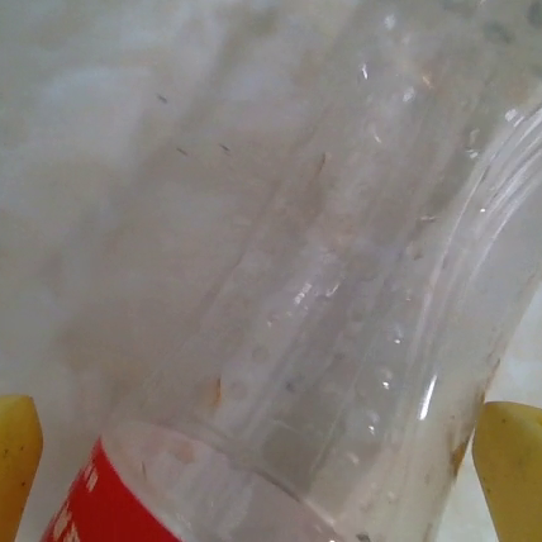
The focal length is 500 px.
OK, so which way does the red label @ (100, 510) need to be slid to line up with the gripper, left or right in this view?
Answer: Right
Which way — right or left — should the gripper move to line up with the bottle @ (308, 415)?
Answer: Right
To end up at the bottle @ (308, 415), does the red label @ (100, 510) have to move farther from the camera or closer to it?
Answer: Farther
